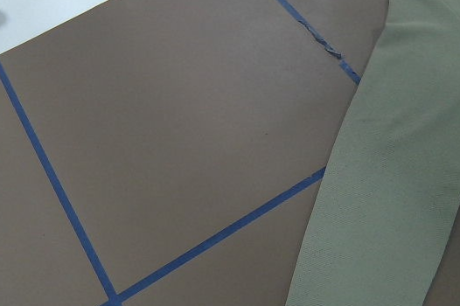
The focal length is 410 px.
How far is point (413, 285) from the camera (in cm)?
43.2
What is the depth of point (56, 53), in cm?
58.4
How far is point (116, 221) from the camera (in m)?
0.483
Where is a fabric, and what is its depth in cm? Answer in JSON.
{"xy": [403, 161], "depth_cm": 48.5}
